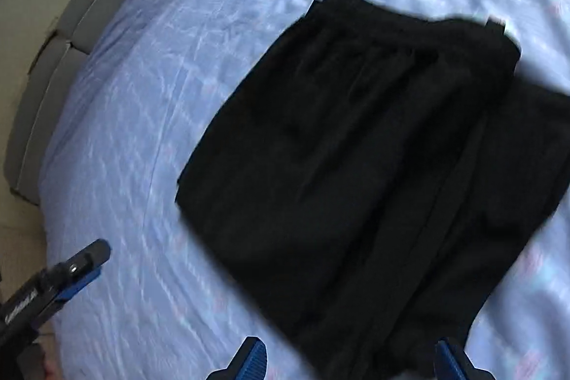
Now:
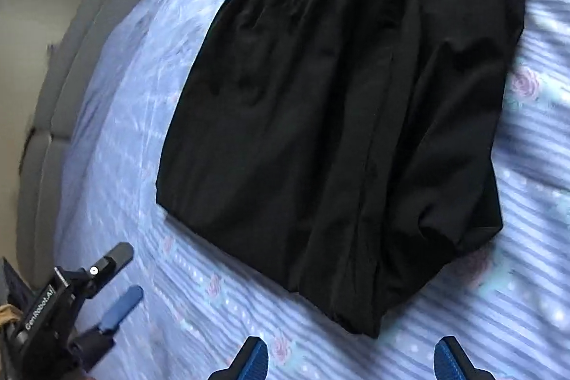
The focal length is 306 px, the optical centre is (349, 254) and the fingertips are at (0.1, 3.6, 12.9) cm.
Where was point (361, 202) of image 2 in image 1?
[374, 318]
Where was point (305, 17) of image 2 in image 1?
[373, 100]
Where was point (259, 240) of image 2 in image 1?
[276, 297]
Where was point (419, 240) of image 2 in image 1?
[399, 361]
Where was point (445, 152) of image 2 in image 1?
[448, 307]
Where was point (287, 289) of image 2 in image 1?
[290, 339]
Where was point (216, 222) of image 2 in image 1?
[238, 264]
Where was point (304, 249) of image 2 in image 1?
[316, 326]
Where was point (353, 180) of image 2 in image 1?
[371, 297]
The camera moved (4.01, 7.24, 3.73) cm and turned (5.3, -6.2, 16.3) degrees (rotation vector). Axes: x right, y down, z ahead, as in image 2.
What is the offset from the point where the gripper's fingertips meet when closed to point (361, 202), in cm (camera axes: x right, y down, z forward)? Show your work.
Match in image 1: (374, 318)
Lens distortion: small
Corrected for the turn = (374, 318) rotated by (-5.3, 6.2, -16.3) degrees = (430, 334)
Disparity in y = 334 − 202 = 132 px
Pixels from centre = 334 − 254 = 80 px
Depth = (focal length × move down − pixels from centre × move ahead) / disparity = (306 × 7.24 − 80 × 3.73) / 132 = (2215.44 − 298.4) / 132 = 1917.04 / 132 = 14.5 cm
Right of the camera = (x − centre x) × depth / focal length = (361 − 349) × 14.5 / 306 = 0.6 cm
Down from the camera = (y − centre y) × depth / focal length = (202 − 254) × 14.5 / 306 = -2.5 cm
Offset = (right, down, depth) − fingertips = (0.6, -2.5, 14.5) − (0.1, 3.6, 12.9) = (0.5, -6.1, 1.6) cm
Would closing now pinch that exact spot? no
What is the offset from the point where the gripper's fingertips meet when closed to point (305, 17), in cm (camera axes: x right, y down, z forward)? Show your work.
Match in image 1: (373, 100)
Lens distortion: too large to triangulate
Depth ≈ 16.7 cm
Right of the camera ≈ -3.1 cm
Down from the camera ≈ -16.9 cm
Offset = (right, down, depth) − fingertips = (-3.1, -16.9, 16.7) − (0.1, 3.6, 12.9) = (-3.2, -20.5, 3.8) cm
Would closing now pinch that exact spot? no
